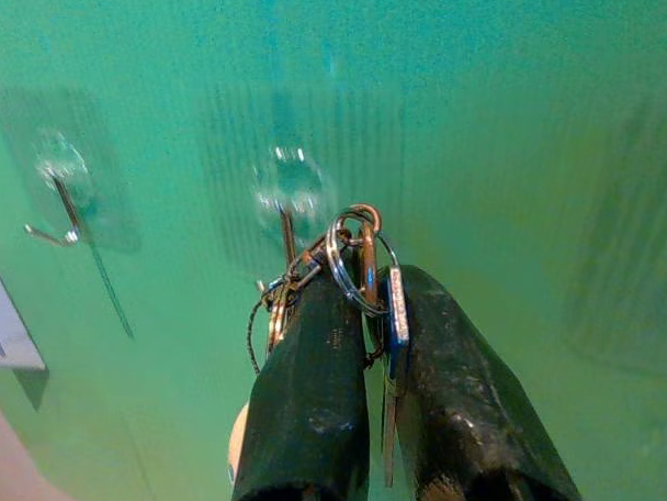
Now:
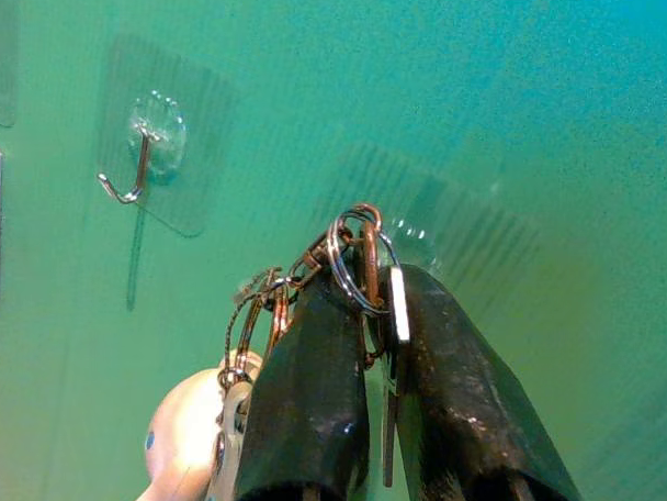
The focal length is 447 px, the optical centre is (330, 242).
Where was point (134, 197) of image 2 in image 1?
[75, 236]
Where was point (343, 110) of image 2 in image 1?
[175, 65]
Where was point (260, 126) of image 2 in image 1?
[127, 119]
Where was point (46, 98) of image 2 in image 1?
out of view
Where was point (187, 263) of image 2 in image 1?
[145, 275]
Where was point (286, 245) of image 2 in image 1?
[203, 220]
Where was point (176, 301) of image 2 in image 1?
[156, 313]
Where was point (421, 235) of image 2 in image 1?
[297, 153]
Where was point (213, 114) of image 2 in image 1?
[90, 128]
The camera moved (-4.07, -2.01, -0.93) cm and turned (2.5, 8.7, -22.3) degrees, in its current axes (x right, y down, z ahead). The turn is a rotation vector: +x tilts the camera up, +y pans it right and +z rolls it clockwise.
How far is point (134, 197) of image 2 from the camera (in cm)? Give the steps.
In image 1: (75, 236)
Lens distortion: small
Without the rotation = (75, 236) rotated by (-2.5, -8.7, 22.3) degrees = (0, 136)
Disparity in x = 0 - 134 = -134 px
Pixels from centre = 0 - 330 = -330 px
Depth = (focal length * move right - pixels from centre * move ahead) / disparity = (447 * (-4.07) - (-330) * (-0.93)) / (-134) = (-1819.29 - 306.9) / (-134) = -2126.19 / (-134) = 15.9 cm
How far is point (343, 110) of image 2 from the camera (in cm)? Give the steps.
In image 1: (175, 65)
Lens distortion: small
Without the rotation = (175, 65) rotated by (-2.5, -8.7, 22.3) degrees = (180, 18)
Disparity in x = 180 - 343 = -163 px
Pixels from centre = 180 - 330 = -150 px
Depth = (focal length * move right - pixels from centre * move ahead) / disparity = (447 * (-4.07) - (-150) * (-0.93)) / (-163) = (-1819.29 - 139.5) / (-163) = -1958.79 / (-163) = 12.0 cm
